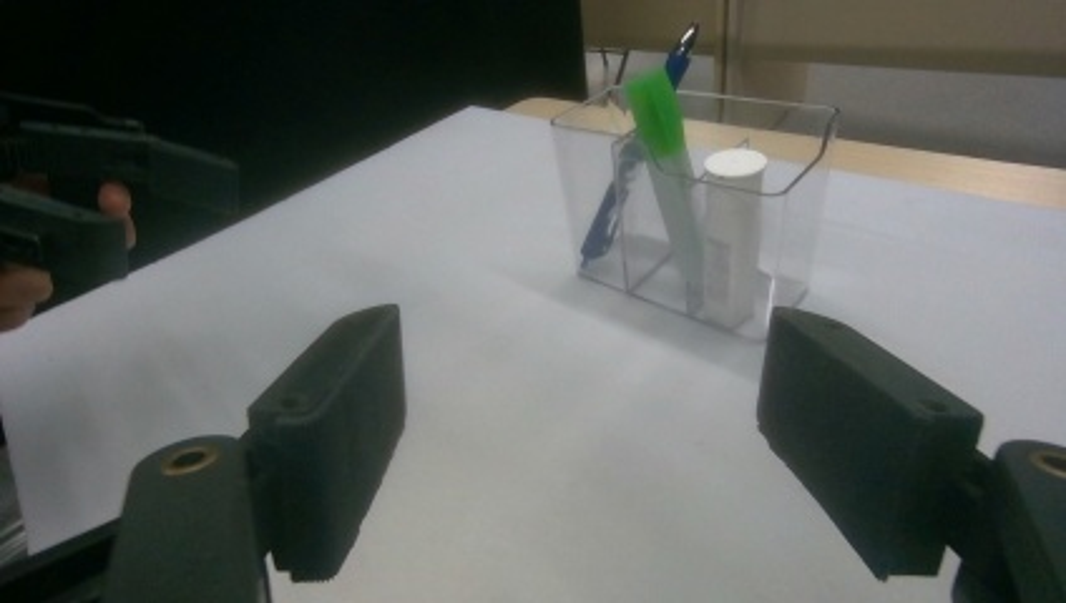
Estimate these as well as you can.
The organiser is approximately 5 inches in width.
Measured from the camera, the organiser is 10 inches away.
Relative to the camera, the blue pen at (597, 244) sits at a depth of 13 inches.
